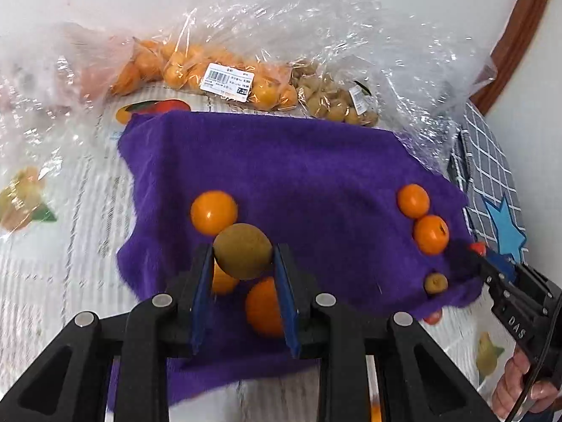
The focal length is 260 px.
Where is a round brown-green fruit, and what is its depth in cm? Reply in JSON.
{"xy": [242, 251], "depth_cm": 11.4}
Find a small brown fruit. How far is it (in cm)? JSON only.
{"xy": [436, 283], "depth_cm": 18.8}
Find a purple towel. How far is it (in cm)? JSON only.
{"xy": [310, 166], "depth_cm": 26.3}
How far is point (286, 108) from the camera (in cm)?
30.9
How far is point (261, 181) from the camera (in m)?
0.238
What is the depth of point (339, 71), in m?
0.292
